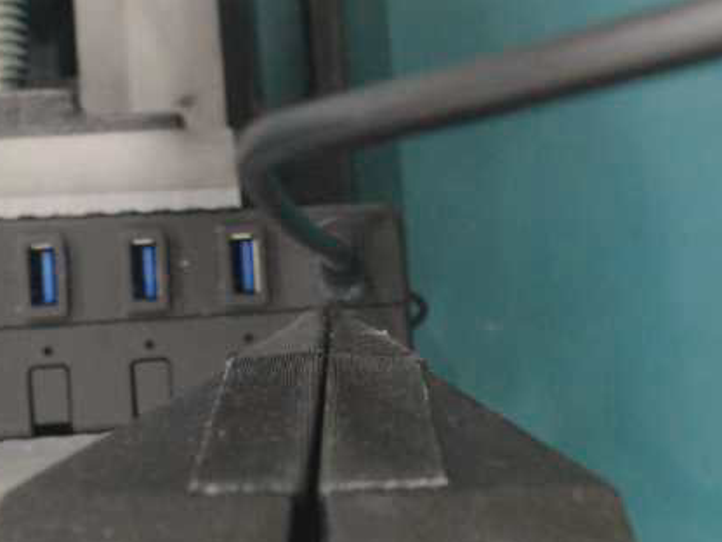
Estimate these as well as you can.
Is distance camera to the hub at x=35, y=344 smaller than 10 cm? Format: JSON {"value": false}
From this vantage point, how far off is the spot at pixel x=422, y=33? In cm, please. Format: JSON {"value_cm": 30.5}
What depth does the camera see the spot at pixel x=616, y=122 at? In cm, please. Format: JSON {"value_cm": 30.9}
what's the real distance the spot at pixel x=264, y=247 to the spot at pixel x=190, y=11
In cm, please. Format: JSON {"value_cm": 6.8}
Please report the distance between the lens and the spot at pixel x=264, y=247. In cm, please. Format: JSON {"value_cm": 23.6}
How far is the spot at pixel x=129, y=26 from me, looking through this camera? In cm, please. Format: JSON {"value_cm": 26.7}
